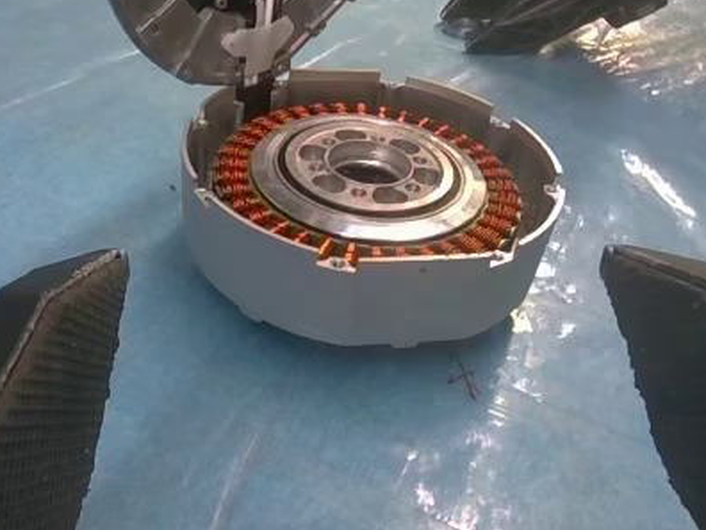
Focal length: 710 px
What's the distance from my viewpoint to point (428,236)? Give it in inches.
I'd say 6 in.

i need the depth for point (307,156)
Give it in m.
The depth is 0.18 m.

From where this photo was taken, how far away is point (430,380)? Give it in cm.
16 cm.

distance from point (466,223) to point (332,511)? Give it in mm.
About 71 mm apart.

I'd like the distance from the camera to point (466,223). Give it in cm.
Close to 17 cm.

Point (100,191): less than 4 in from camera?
Nope.

